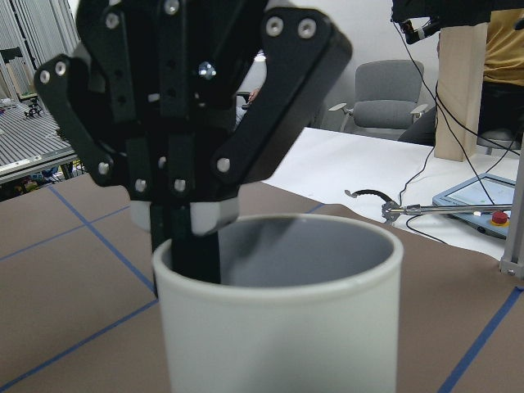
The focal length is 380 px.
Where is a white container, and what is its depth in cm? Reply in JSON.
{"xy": [300, 318], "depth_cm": 11.2}
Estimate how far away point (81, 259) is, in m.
0.76
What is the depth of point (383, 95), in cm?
246.5
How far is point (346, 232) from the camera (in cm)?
17.8
